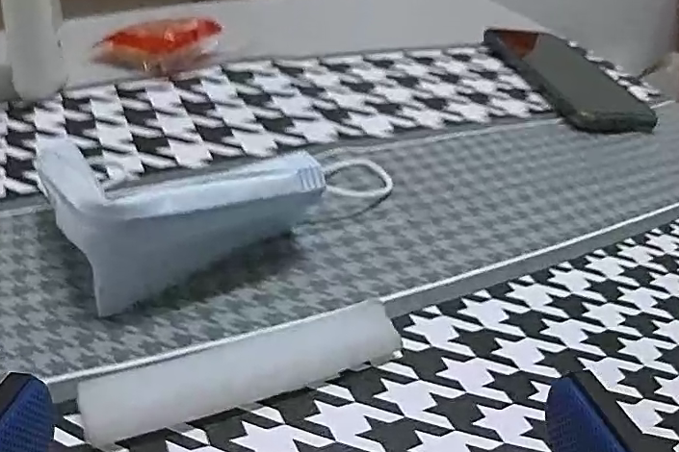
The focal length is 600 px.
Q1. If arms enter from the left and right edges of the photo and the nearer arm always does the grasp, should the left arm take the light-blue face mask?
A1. Yes

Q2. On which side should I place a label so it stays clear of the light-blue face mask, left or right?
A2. Right

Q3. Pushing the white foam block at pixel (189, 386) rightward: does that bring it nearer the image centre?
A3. Yes

